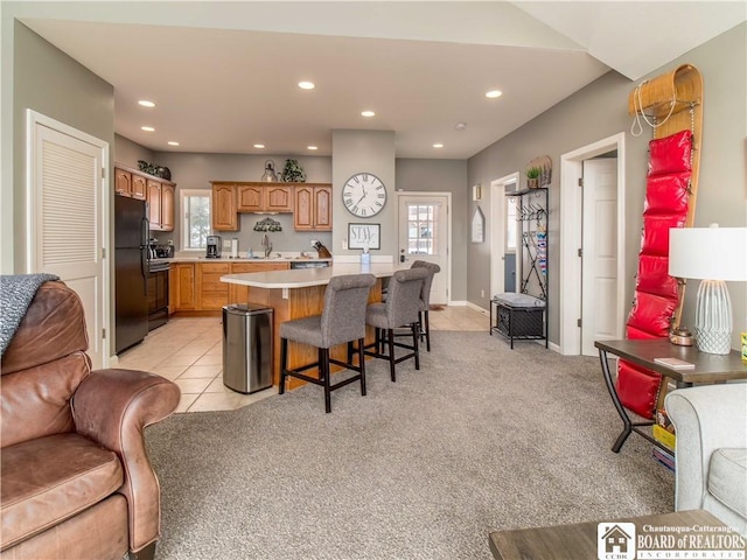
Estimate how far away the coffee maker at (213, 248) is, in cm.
660.2
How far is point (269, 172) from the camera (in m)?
6.730
